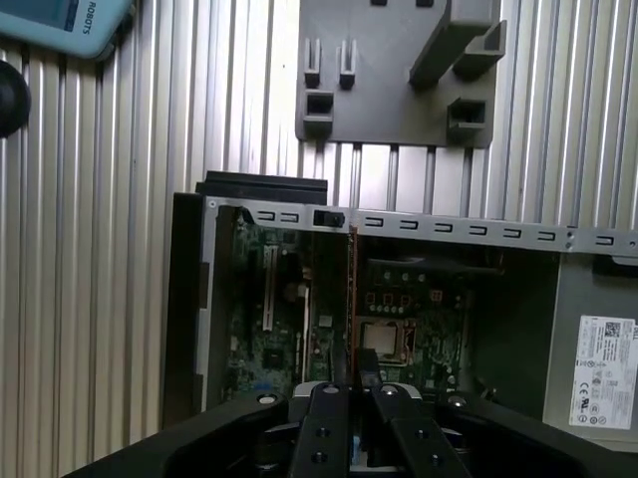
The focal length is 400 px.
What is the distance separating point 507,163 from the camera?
0.41 m

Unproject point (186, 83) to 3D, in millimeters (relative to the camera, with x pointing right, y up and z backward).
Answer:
(-141, 170, -415)

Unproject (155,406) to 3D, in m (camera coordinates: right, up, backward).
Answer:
(-0.183, -0.182, -0.434)

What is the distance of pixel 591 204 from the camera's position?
41.5 centimetres

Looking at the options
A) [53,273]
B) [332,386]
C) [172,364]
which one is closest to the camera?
[332,386]

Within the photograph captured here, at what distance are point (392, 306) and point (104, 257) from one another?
1.032ft

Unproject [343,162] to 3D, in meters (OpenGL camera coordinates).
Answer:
(0.025, 0.085, -0.417)

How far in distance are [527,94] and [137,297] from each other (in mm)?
472

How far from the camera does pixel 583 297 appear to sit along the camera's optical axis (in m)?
0.27

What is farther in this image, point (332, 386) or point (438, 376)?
point (438, 376)

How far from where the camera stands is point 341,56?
39.5 cm

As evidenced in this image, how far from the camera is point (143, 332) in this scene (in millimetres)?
430

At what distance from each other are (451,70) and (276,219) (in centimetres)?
27.9

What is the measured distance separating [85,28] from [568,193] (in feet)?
1.70

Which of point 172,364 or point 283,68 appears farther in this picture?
point 283,68

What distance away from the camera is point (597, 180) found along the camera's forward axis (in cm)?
41.4

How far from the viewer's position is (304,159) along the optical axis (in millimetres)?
418

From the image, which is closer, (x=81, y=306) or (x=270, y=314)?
(x=270, y=314)

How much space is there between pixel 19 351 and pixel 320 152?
0.40m

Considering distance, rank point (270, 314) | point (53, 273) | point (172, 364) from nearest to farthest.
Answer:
point (172, 364) → point (270, 314) → point (53, 273)

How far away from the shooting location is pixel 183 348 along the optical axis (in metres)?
0.26

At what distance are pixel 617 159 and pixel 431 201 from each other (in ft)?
0.66

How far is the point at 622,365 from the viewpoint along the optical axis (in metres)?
0.27
